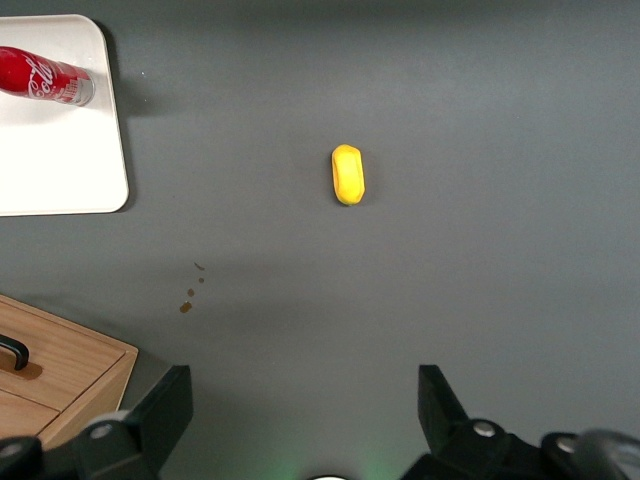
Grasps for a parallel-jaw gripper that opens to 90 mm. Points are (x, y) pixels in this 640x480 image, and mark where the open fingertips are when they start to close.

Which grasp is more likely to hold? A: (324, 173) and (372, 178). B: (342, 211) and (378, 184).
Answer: A

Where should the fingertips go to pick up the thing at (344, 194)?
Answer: [[326, 175], [369, 173]]

